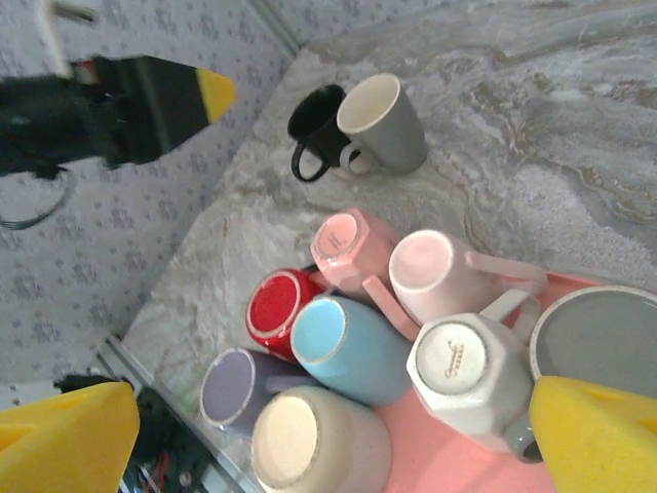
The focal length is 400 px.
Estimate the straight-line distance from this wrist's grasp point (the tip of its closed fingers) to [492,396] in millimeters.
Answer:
164

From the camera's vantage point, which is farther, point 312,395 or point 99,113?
point 312,395

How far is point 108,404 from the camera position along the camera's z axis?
83 millimetres

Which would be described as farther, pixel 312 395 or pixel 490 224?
pixel 490 224

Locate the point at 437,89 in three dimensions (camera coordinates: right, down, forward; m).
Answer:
(0.147, -0.214, 0.542)

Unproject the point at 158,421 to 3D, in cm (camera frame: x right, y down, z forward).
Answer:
(-21.9, 22.3, 50.8)

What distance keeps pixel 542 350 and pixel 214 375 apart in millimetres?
300

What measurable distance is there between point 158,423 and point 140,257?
366mm

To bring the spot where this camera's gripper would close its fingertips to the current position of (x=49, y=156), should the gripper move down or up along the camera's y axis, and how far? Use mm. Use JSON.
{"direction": "up", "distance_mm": 93}

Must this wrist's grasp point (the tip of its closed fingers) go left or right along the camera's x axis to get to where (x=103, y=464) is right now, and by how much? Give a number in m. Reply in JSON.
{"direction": "left", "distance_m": 0.048}

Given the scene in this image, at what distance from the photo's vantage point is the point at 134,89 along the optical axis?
0.246m

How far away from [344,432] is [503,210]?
0.260 metres

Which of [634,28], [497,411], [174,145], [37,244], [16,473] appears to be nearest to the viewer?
[16,473]

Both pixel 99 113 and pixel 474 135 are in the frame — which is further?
pixel 474 135

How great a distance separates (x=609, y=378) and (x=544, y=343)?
0.105ft

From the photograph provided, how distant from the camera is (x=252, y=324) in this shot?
400 millimetres

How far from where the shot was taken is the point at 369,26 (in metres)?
0.743

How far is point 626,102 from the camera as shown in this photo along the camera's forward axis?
37.7 cm

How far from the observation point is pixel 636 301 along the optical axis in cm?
19.8

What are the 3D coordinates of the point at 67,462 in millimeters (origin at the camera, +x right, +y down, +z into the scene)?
(-47, 39, 71)

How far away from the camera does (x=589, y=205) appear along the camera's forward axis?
13.80 inches

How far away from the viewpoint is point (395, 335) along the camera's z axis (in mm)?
347

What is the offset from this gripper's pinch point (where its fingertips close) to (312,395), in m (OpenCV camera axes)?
(-0.015, 0.083, 0.224)

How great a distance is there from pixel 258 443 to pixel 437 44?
57.6cm

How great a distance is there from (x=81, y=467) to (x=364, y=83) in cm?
46.3

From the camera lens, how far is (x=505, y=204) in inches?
15.74

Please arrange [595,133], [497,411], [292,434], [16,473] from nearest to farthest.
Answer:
[16,473]
[497,411]
[292,434]
[595,133]
